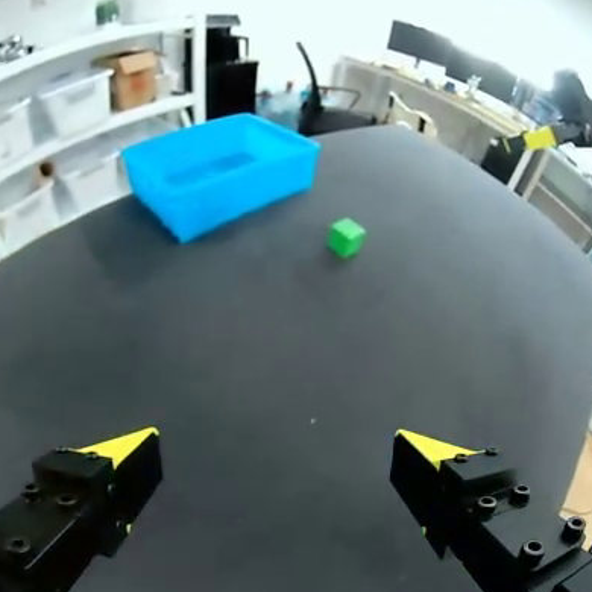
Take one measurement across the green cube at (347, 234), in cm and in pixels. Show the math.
Real size ≈ 4.3 cm
Opposite edges: (332, 250), (358, 224)
Size in pixels = √((358 − 332)² + (250 − 224)²) = 37 px
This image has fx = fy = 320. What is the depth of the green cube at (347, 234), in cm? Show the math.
Depth = focal length × real size ÷ size in pixels = 320 × 4.3 ÷ 37 = 37.2 cm
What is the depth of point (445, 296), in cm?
34.7
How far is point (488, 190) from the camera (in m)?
0.56
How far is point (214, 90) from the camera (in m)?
1.35
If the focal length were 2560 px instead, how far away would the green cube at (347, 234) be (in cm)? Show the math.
Depth = focal length × real size ÷ size in pixels = 2560 × 4.3 ÷ 37 = 297.5 cm
